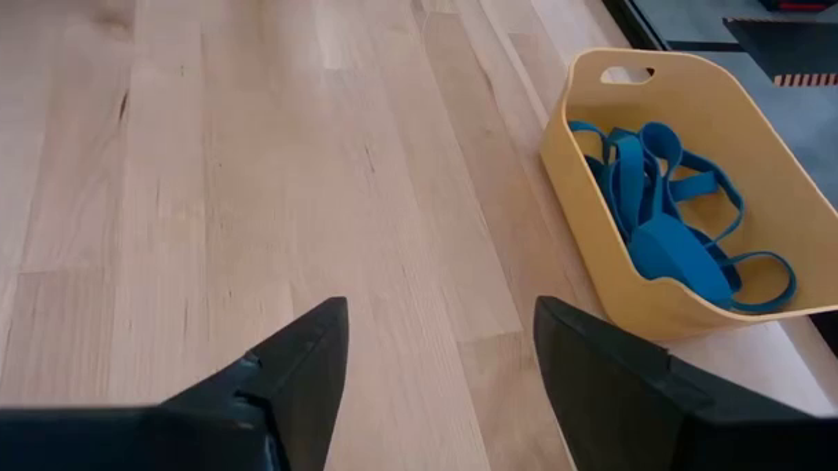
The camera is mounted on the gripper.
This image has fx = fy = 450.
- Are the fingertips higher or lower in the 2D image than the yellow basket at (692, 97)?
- Lower.
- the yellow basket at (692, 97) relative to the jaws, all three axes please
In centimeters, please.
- Right: 22.1cm, then up: 4.2cm, then forward: 27.0cm.
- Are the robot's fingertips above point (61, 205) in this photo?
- No.
